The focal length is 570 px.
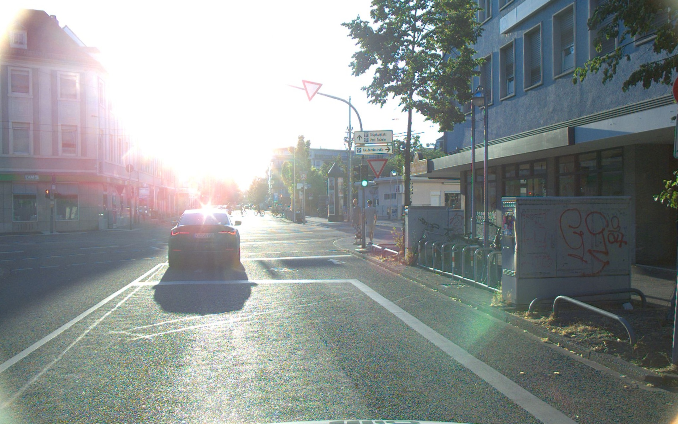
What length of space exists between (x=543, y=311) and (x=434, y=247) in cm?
520

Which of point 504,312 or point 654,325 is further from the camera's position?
point 504,312

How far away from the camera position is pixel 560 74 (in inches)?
663

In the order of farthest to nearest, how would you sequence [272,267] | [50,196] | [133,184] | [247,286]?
[133,184], [50,196], [272,267], [247,286]

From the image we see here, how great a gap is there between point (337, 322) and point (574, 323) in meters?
3.13

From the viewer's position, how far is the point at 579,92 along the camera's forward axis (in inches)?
617

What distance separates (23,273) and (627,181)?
611 inches

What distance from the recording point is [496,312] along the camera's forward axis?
863 cm

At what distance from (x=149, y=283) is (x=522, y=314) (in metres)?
7.66

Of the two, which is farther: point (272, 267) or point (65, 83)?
point (65, 83)

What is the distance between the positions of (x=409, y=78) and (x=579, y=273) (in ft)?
28.9

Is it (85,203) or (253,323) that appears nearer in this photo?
(253,323)

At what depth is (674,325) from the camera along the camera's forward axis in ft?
21.8

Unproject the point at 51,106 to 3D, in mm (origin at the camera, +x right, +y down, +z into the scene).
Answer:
(-20042, -6649, 39030)

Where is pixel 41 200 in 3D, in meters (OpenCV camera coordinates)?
(-20.56, -0.53, 38.68)

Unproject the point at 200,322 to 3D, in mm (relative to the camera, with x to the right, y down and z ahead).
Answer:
(-1958, 1463, 7722)

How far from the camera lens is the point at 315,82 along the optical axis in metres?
21.6

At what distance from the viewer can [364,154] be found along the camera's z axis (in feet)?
72.5

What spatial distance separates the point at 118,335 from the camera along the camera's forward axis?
22.4ft

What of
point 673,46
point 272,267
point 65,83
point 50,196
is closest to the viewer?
point 673,46

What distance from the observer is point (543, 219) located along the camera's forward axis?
8877 millimetres

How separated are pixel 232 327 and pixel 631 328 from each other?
479 cm

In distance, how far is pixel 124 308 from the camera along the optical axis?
902 cm
